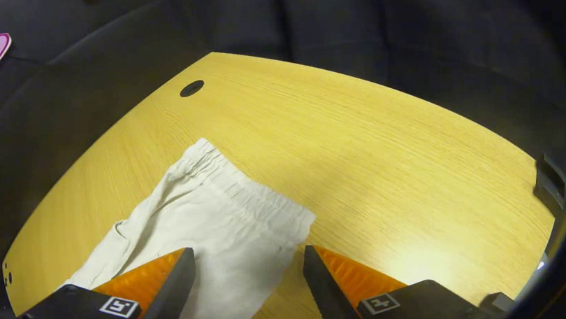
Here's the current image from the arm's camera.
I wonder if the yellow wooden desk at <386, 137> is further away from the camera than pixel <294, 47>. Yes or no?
No
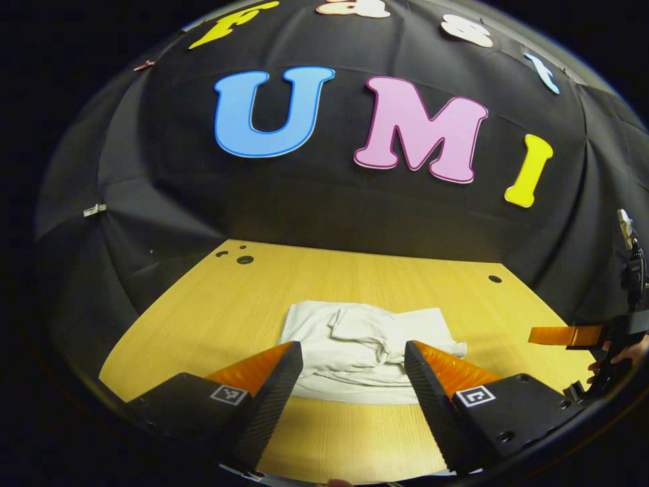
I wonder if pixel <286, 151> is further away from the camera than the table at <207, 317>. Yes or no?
Yes
